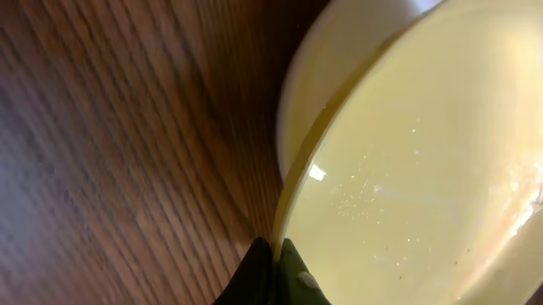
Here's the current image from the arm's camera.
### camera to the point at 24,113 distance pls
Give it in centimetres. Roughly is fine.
The camera is 11 cm from the point at 24,113.

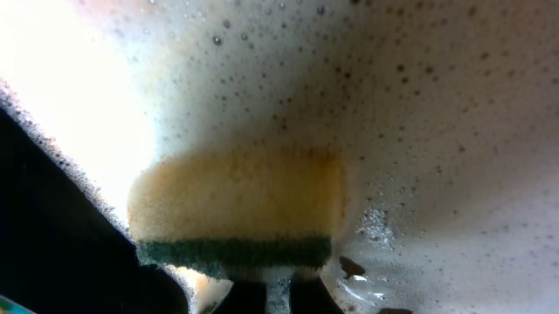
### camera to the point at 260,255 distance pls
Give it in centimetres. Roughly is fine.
The camera is 7 cm from the point at 260,255.

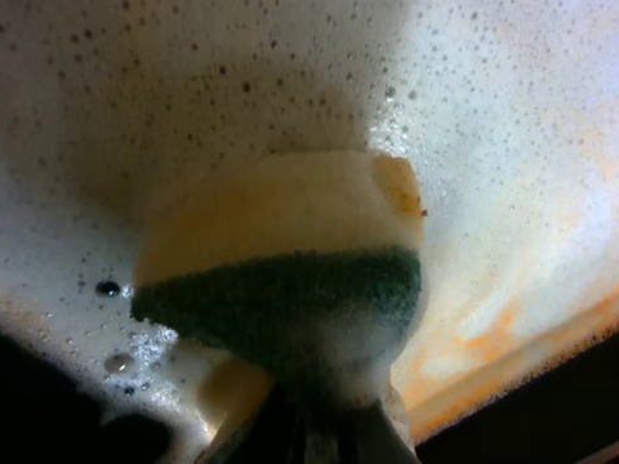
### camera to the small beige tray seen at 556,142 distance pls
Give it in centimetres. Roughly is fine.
The camera is 10 cm from the small beige tray seen at 556,142.

